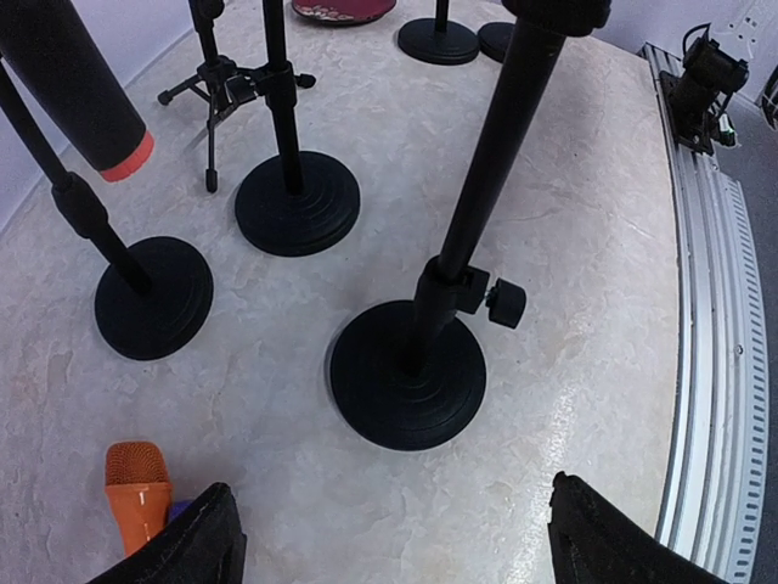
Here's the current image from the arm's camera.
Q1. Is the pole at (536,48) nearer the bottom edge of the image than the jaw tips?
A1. No

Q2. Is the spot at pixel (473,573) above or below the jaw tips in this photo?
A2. Below

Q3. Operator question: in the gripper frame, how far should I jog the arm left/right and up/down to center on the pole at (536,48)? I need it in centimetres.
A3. Right 3.1 centimetres and up 10.0 centimetres

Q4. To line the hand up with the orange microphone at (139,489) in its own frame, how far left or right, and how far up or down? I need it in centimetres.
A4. Left 15.7 centimetres and down 11.8 centimetres

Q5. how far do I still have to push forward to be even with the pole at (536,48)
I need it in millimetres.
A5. About 34 millimetres

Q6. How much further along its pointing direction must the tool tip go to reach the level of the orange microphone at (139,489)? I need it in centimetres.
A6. About 7.9 centimetres

